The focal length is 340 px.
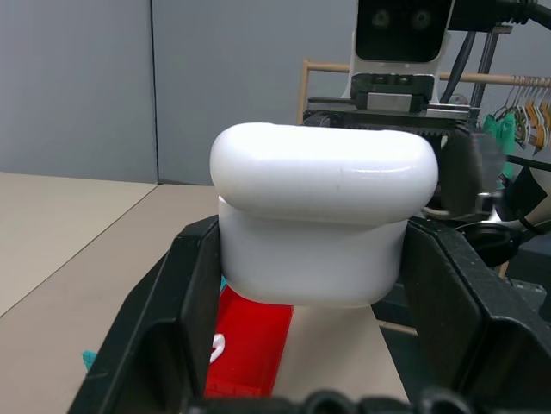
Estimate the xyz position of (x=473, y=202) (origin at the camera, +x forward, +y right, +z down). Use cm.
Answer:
(11.0, 6.5, -0.2)

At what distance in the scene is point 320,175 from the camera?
0.239 feet

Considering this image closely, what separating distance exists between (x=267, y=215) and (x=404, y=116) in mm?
100

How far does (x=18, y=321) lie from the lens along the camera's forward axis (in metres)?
0.35

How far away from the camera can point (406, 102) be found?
0.15 m

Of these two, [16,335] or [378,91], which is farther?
[16,335]

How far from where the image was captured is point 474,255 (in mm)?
71

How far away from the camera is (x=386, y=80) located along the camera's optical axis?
15.7cm

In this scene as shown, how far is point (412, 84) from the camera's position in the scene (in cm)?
15.5

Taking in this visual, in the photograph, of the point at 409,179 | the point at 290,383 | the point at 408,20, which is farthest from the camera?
the point at 290,383

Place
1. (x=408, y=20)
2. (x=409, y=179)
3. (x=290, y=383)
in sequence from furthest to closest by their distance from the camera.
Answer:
(x=290, y=383)
(x=408, y=20)
(x=409, y=179)

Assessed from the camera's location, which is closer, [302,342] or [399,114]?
[399,114]

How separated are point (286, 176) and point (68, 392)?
30.0cm

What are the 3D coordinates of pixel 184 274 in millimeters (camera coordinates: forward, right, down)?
(68, -18, 14)

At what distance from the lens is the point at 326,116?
0.497 ft

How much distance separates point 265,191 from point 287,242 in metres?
0.02

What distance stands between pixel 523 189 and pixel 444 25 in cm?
23.2

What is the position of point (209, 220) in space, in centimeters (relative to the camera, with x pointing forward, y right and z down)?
(9.4, -1.8, 0.4)

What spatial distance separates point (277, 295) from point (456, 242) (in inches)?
1.81

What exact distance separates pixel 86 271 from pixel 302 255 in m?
0.44

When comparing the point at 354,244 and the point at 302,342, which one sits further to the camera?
the point at 302,342

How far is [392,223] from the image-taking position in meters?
0.09

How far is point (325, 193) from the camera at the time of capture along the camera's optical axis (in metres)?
0.07
